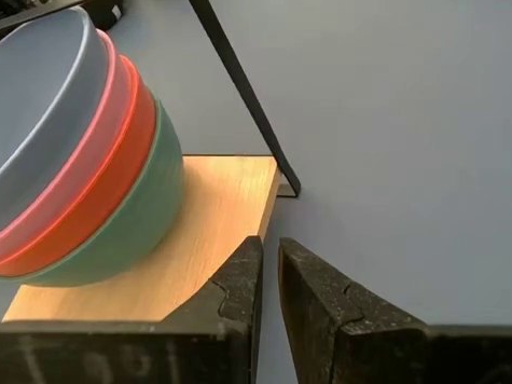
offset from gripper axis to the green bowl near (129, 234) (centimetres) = left by 6.6, then down by 2.7
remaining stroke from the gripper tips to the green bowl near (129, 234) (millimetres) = 63
